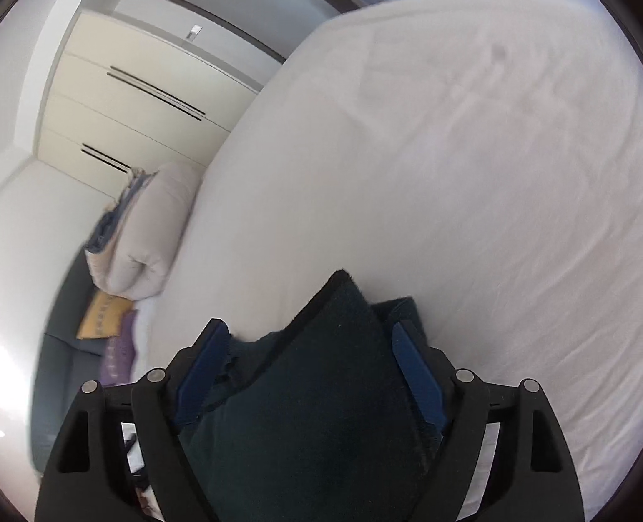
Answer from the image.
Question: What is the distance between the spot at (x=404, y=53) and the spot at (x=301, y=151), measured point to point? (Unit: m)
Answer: 0.200 m.

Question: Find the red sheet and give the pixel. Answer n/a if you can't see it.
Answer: n/a

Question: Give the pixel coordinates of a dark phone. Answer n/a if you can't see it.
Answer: n/a

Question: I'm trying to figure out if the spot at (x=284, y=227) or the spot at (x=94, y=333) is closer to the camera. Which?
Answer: The spot at (x=284, y=227).

